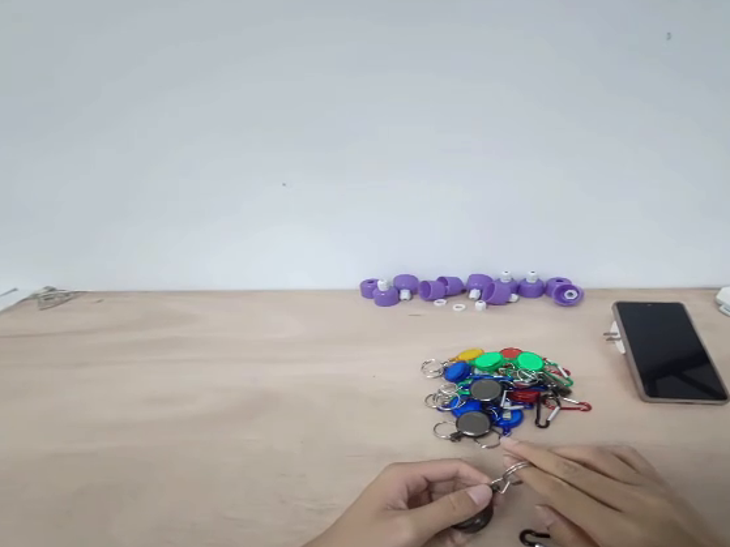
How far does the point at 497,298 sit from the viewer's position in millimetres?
540

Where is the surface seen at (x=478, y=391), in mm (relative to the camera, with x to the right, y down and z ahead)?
(104, 142, 342)

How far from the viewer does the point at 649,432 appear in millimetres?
295

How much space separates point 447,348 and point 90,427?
0.380 m

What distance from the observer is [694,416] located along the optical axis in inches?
12.01

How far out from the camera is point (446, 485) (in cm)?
24.6

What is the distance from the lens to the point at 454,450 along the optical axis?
1.028 feet

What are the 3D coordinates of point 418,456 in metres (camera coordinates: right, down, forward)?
(0.045, 0.207, 0.314)

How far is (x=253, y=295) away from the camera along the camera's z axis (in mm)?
713

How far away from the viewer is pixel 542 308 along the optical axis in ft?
1.761

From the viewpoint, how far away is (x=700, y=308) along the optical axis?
48.6cm

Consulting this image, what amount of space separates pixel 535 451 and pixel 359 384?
0.221 m

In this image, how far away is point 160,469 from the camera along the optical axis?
0.347 m

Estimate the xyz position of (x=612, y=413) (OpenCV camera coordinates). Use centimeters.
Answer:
(23.1, 17.0, 32.3)

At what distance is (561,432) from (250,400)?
0.309 metres
